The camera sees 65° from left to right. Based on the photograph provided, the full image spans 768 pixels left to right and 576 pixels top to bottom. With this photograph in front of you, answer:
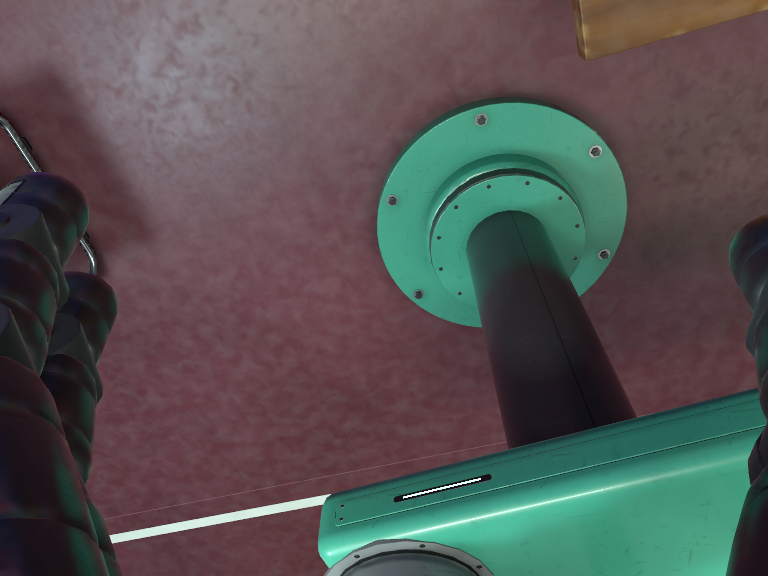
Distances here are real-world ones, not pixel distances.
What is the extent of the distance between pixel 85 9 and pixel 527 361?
1.031 metres

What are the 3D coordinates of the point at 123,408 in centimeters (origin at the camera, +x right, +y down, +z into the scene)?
(-72.5, 33.5, 167.1)

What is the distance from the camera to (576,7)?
47.4 centimetres

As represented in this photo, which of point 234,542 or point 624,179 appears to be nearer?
point 624,179

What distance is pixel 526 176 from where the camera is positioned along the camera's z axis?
1150mm

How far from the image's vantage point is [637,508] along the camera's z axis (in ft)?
1.828

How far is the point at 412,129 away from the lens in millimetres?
1245

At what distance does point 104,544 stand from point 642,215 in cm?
141.8

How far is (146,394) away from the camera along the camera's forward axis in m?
1.643

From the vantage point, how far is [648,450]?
0.555m

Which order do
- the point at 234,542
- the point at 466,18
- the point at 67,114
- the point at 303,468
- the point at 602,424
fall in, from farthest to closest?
the point at 234,542 → the point at 303,468 → the point at 67,114 → the point at 466,18 → the point at 602,424

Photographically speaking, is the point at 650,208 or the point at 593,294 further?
the point at 593,294

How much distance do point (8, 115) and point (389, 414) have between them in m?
1.145

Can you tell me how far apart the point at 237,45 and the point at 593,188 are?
0.774 meters

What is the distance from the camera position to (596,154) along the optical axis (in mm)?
1208

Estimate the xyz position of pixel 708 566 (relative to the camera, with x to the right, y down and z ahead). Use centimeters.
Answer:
(32.5, 27.9, 60.3)

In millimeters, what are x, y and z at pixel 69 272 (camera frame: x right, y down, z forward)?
(-69, -3, 132)

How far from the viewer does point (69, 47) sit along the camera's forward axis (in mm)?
1168

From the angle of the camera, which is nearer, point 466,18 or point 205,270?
point 466,18

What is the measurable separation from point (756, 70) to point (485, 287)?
0.712m

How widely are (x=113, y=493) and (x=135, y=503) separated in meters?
0.074

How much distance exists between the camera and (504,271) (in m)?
1.013

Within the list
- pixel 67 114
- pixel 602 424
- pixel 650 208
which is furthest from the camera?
pixel 650 208
